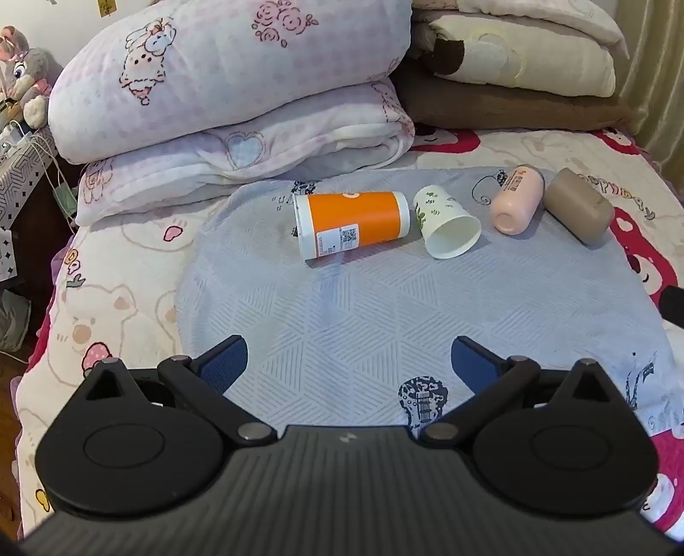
- How long is the small white paper cup at (449, 230) physically?
(A) 23 millimetres (B) 59 millimetres (C) 94 millimetres (D) 36 millimetres
- (C) 94 millimetres
- What's the camera depth reading for the small white paper cup at (449, 230)?
(A) 362 millimetres (B) 748 millimetres (C) 520 millimetres
- (A) 362 millimetres
- What's the camera depth reading for the pale blue cloth?
(A) 154 millimetres (B) 336 millimetres (C) 32 millimetres (D) 71 millimetres
- (B) 336 millimetres
